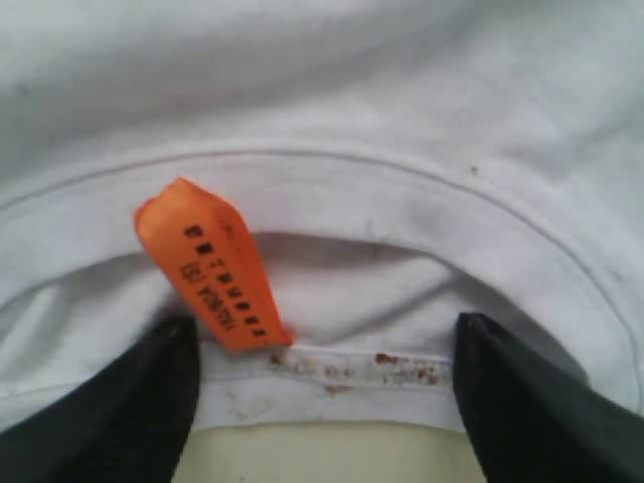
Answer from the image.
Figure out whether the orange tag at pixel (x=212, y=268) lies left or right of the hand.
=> Left
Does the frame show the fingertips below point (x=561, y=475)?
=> No
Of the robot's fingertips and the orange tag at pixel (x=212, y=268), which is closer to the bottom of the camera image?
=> The robot's fingertips
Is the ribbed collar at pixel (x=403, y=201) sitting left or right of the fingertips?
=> Right
